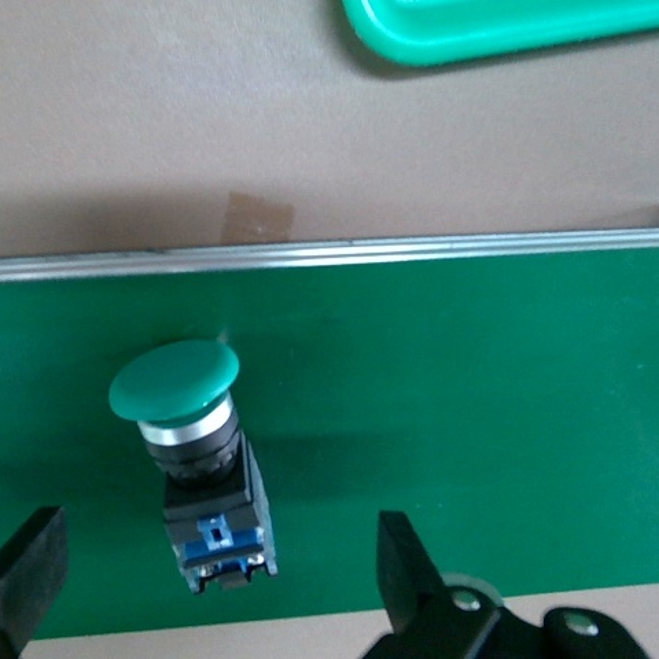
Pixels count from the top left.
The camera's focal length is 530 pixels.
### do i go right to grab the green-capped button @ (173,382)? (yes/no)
No.

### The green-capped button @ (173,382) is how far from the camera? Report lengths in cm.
15.8 cm.

